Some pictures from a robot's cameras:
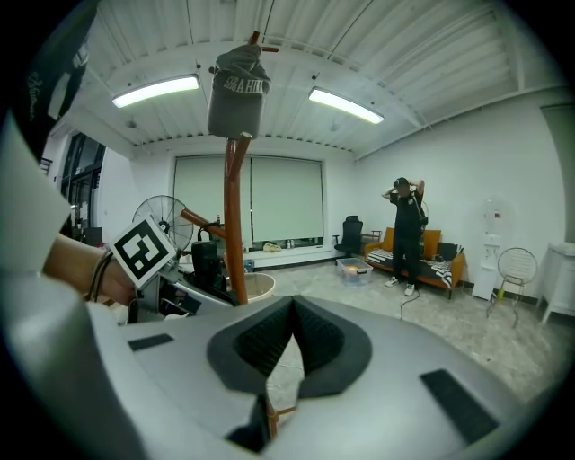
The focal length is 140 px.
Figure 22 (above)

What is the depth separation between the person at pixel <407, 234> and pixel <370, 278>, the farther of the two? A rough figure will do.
0.6 metres
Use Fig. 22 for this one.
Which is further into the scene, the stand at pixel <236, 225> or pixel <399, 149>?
pixel <399, 149>
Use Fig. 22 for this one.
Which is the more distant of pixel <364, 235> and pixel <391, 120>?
pixel <364, 235>
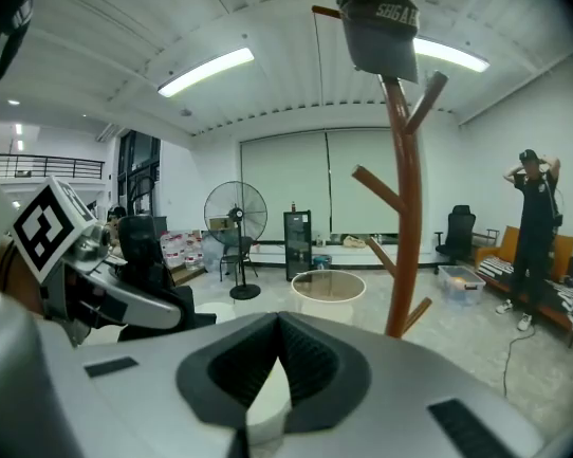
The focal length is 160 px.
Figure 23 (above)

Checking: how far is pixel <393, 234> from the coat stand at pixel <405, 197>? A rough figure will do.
3.2 metres
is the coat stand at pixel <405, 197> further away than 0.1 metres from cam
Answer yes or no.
yes
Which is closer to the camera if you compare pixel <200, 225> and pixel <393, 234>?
pixel <393, 234>
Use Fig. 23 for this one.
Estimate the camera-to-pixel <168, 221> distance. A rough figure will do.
3.7 metres
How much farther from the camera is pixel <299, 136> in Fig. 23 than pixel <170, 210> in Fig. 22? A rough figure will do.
1.5 metres
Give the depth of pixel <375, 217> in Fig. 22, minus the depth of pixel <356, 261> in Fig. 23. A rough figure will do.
0.4 metres
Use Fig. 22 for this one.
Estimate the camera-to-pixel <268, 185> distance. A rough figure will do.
3.1 metres
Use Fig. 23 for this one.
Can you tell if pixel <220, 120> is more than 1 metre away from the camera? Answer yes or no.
yes
